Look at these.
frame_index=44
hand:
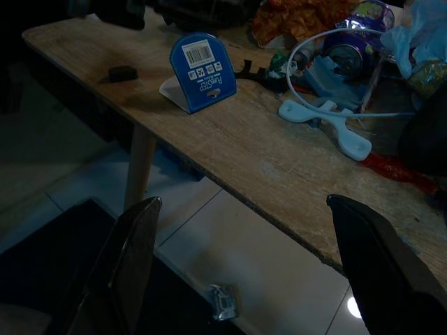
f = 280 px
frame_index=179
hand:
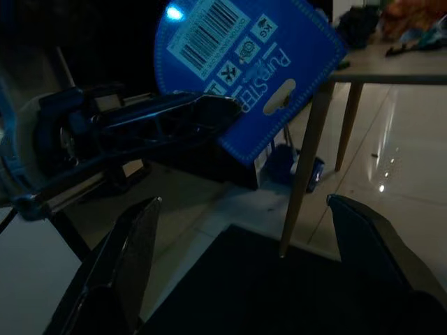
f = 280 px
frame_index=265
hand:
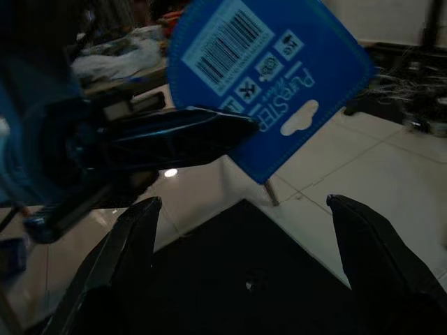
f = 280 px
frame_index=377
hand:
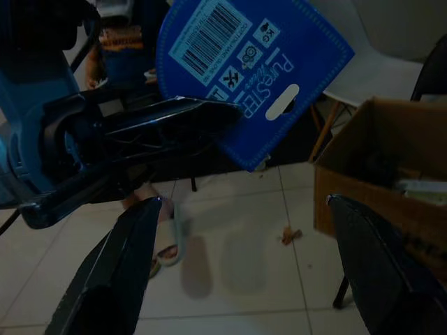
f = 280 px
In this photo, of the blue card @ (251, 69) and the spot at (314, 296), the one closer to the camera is the blue card @ (251, 69).
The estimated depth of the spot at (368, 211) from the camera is 9 cm.
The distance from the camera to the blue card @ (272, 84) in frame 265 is 13 cm.
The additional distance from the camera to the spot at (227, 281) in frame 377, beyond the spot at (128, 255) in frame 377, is 78 cm.
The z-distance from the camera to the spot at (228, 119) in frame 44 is 32 cm.
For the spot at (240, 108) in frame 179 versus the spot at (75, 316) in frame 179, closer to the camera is the spot at (75, 316) in frame 179.
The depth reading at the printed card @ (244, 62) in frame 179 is 14 cm.
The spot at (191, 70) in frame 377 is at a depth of 14 cm.
